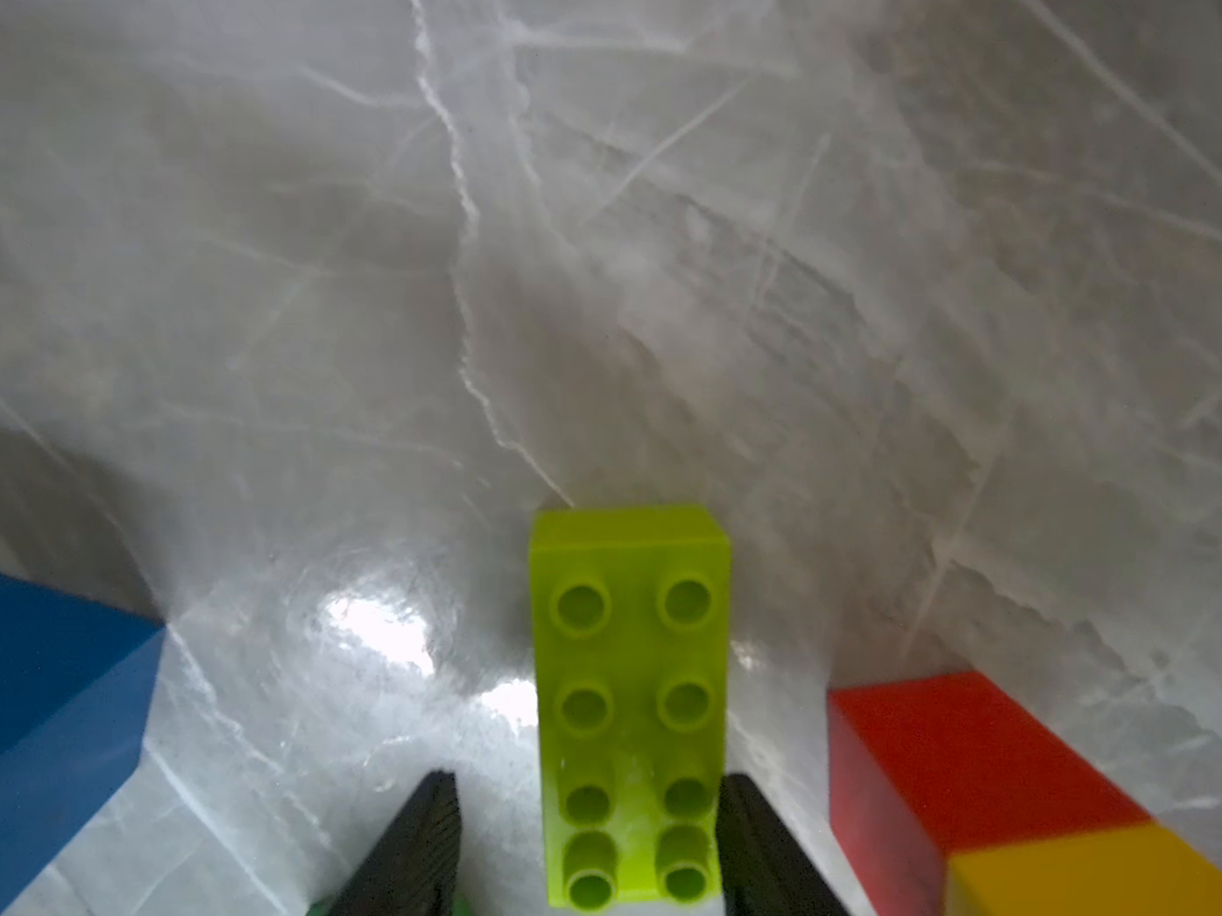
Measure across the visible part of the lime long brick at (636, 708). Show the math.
Physical size ≈ 2.9 cm
Endpoints: (539, 712), (724, 705)
Apparent size = √((724 - 539)² + (712 - 705)²) = 185 px
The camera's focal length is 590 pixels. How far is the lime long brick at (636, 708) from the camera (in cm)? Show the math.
Distance = focal length · physical size / apparent size = 590 · 2.9 / 185 = 9.2 cm
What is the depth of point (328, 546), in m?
0.109
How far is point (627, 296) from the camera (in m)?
0.102
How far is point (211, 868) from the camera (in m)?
0.122
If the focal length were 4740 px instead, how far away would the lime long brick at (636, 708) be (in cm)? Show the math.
Distance = focal length · physical size / apparent size = 4740 · 2.9 / 185 = 74.3 cm
